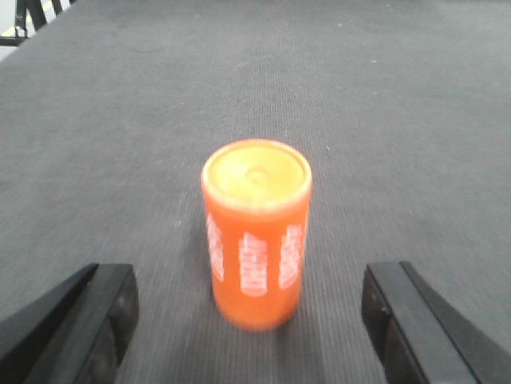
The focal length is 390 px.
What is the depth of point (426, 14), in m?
0.562
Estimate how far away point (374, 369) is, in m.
0.172
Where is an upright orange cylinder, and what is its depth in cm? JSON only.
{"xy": [255, 232], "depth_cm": 14.7}
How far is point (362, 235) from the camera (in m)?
0.234
